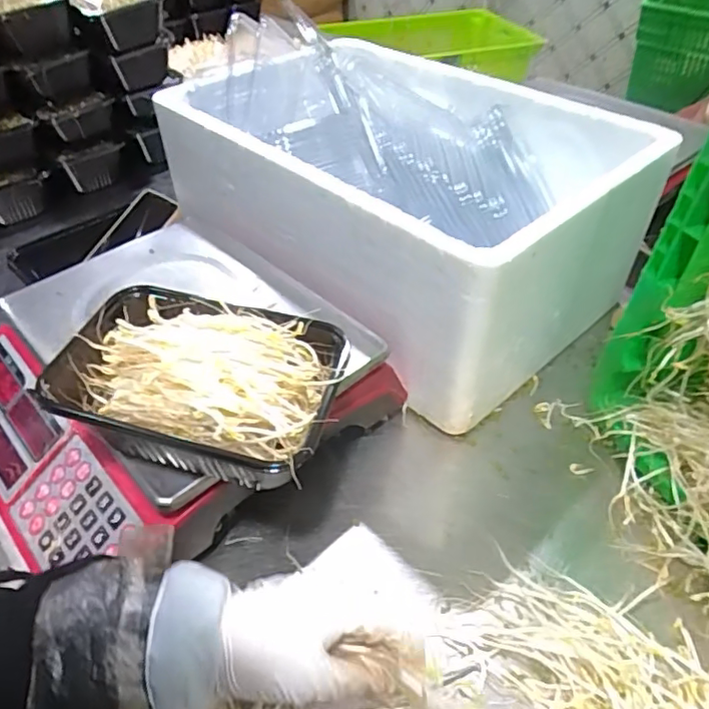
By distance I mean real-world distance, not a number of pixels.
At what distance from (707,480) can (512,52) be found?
146.2 centimetres

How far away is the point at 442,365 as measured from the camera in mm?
499

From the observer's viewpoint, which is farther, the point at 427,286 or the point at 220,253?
the point at 220,253

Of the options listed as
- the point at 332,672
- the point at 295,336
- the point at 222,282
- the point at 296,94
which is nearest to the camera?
the point at 332,672

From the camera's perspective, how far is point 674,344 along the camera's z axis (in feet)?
1.494

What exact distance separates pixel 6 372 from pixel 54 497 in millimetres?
155

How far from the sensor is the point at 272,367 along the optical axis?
374mm

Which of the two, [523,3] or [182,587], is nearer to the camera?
[182,587]

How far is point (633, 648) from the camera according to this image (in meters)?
0.396

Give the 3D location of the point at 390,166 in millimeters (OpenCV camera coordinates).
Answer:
(39, -207, 632)

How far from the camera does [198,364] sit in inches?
14.57

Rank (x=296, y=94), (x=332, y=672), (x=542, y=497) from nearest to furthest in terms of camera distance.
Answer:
(x=332, y=672) < (x=542, y=497) < (x=296, y=94)

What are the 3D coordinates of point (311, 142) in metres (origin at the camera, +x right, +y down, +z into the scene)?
(-0.046, -0.230, 0.620)

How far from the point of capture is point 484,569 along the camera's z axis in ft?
1.464

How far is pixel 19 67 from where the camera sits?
80.3 centimetres

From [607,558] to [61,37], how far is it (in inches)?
36.96

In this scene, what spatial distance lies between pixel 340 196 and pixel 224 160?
0.182 meters

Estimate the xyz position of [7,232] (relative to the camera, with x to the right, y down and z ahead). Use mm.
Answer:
(-520, -183, 846)

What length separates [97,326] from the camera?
0.406 meters

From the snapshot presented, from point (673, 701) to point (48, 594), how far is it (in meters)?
0.380

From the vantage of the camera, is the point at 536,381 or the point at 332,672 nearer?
the point at 332,672

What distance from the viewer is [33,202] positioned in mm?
884

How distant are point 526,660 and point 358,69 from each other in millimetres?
668
